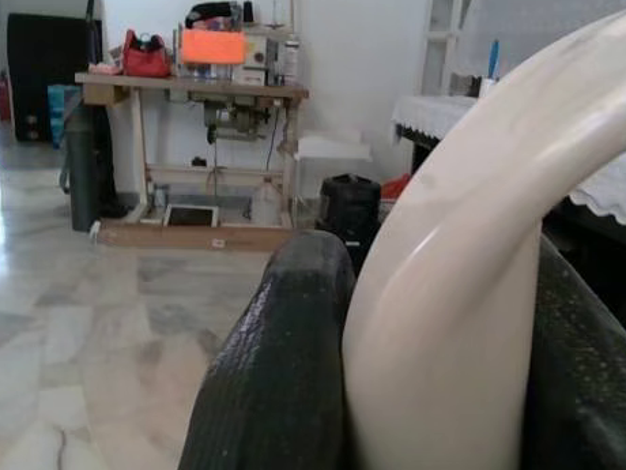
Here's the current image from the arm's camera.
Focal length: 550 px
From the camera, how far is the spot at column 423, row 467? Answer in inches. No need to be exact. Approx. 2 inches
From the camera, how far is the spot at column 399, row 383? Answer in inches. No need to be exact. Approx. 2 inches
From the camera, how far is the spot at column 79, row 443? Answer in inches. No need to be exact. Approx. 47 inches
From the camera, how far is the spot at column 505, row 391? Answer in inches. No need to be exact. Approx. 2 inches
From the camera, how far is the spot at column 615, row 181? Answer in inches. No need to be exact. Approx. 37 inches
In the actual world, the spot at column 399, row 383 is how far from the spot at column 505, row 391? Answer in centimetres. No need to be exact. Approx. 1 centimetre
